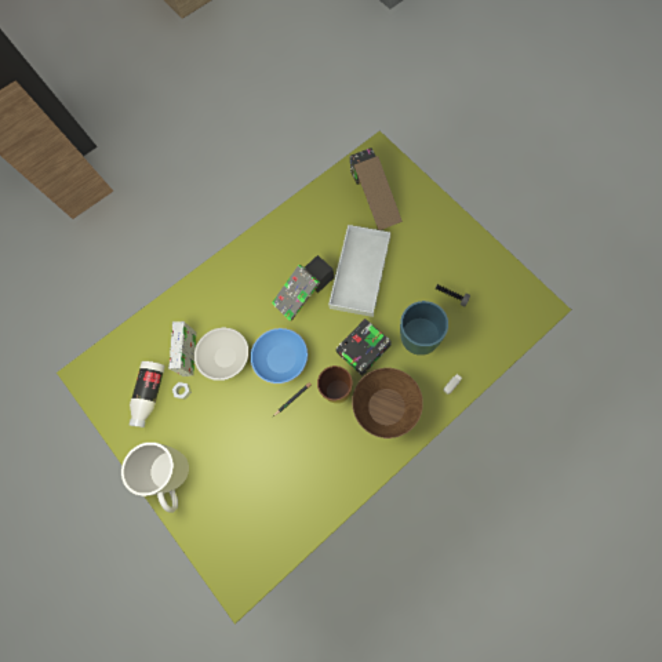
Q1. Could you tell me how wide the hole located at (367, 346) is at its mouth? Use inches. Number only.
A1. 1.5

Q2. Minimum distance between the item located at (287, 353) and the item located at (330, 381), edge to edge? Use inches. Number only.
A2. 2.1

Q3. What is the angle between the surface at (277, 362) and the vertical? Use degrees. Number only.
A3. 90

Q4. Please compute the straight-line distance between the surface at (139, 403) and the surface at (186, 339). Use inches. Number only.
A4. 6.3

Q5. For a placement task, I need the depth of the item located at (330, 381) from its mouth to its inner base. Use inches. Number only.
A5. 3.6

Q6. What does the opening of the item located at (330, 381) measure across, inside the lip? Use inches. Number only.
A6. 2.6

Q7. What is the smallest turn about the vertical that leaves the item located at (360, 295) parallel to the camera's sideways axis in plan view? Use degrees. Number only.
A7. 77

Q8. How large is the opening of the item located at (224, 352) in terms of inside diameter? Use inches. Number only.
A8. 4.3

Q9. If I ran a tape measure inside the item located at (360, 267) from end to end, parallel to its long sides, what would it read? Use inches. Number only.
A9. 7.9

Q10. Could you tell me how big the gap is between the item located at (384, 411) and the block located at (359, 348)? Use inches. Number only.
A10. 0.9

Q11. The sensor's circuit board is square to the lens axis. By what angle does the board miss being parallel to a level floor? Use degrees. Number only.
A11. 18

